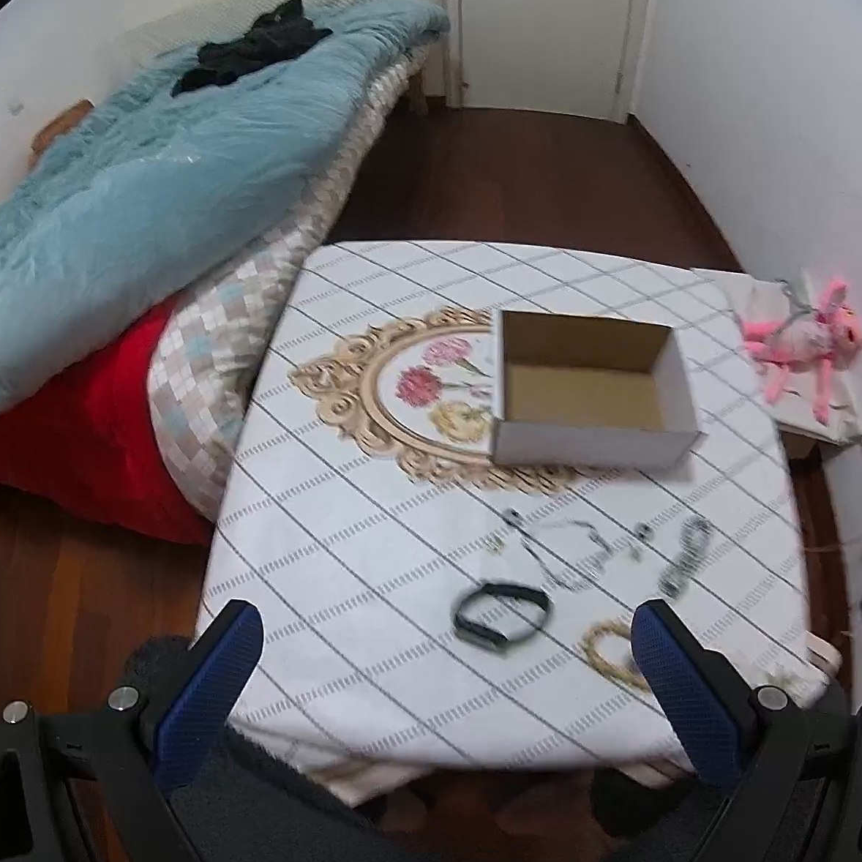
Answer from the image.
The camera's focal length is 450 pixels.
- To put the white cardboard box at pixel [588, 392] at the black wristband, which way in the frame must it move? Answer with up or down.
- down
- Is the black wristband narrow enough for fingers limited to a 51 millimeters opening? Yes or no?
- no
- State which way the white cardboard box at pixel [588, 392] must move sideways for it to be horizontally centred in the photo.
- left
